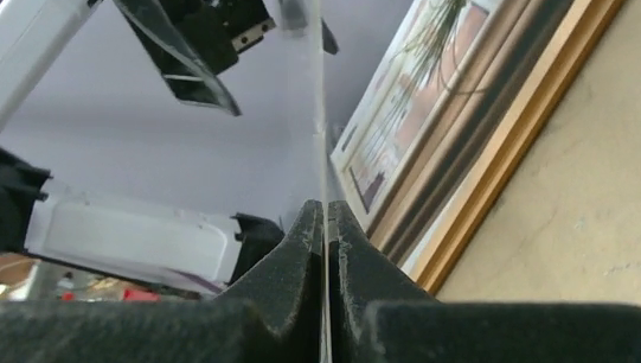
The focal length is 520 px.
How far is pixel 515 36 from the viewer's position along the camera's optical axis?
1.475 ft

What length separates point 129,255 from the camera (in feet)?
1.641

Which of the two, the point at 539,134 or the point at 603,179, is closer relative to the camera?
the point at 603,179

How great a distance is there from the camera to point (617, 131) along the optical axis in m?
0.339

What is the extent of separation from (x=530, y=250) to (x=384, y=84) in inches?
13.58

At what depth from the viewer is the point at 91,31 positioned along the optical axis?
68.2cm

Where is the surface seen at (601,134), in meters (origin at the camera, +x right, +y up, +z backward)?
(0.195, 0.033, -0.351)

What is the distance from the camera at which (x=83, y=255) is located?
48.7 centimetres

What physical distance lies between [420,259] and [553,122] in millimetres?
163

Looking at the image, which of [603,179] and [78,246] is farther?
[78,246]

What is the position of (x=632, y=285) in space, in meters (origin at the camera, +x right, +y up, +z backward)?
(0.186, -0.062, -0.304)

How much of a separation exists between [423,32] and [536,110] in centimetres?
25.6

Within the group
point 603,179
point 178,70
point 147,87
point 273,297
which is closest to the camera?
point 273,297

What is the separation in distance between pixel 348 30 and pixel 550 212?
44.0 centimetres

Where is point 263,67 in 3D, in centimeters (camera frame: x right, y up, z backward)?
(-8.3, 16.7, -74.5)

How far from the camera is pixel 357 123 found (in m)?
0.714

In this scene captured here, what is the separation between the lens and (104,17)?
2.206ft

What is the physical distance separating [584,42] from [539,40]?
0.185ft

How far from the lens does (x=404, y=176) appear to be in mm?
562

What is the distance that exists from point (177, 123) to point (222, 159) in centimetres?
9.4

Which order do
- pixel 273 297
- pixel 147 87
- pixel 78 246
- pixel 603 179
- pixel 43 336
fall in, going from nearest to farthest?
pixel 43 336
pixel 273 297
pixel 603 179
pixel 78 246
pixel 147 87

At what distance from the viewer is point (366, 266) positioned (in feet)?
0.309

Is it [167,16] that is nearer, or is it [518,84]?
[167,16]
